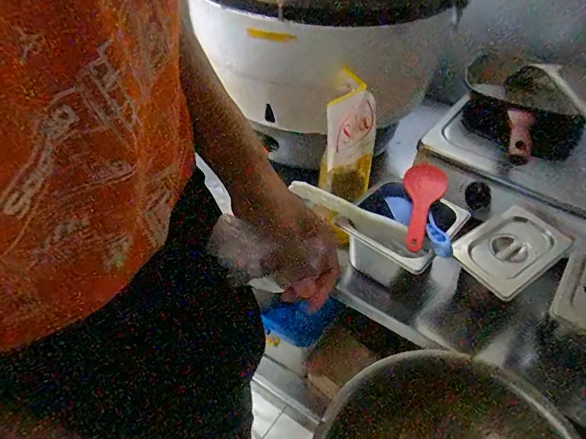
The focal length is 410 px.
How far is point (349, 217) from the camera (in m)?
0.586
